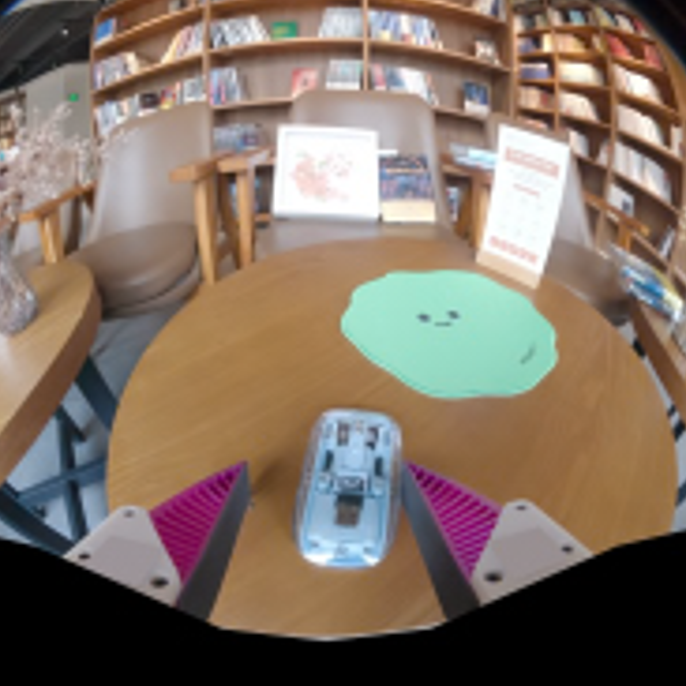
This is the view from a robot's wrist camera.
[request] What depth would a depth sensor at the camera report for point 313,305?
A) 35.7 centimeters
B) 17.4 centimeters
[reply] A
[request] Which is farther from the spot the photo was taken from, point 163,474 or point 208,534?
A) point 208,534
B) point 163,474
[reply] B
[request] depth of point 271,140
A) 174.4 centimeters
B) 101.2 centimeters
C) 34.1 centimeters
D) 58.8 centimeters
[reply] A
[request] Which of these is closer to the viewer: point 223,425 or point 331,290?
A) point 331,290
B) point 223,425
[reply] B
